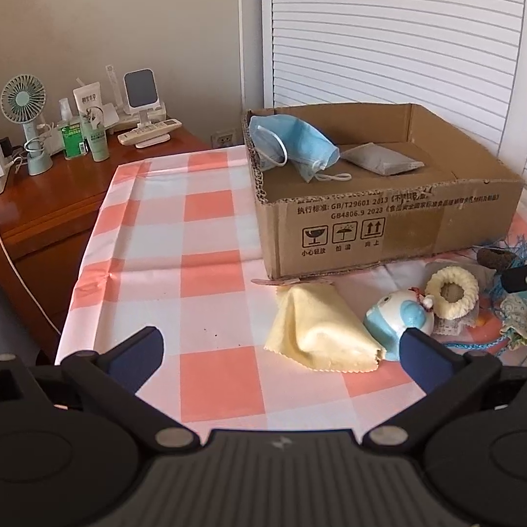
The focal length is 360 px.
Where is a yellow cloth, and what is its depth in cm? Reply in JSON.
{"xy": [316, 331], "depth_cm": 23.7}
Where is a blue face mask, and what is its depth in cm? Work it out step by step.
Pixel: (303, 142)
Endpoints: (250, 137), (338, 157)
Apparent span = sqrt((338 - 250)**2 + (157 - 137)**2) = 90 px
Actual span ~ 9.9 cm
Depth = focal length * actual span / apparent span = 360 * 9.9 / 90 = 39.6 cm
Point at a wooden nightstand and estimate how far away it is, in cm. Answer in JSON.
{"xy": [45, 214], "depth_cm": 51.0}
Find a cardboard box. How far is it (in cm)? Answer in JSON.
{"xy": [460, 201], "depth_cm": 28.9}
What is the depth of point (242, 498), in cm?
4.5
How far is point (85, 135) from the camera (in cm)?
61.8
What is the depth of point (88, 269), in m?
0.324
